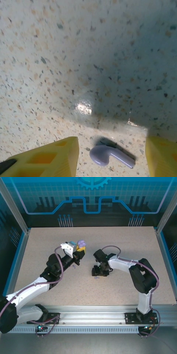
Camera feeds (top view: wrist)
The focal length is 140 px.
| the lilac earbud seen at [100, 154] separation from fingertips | 17 mm. |
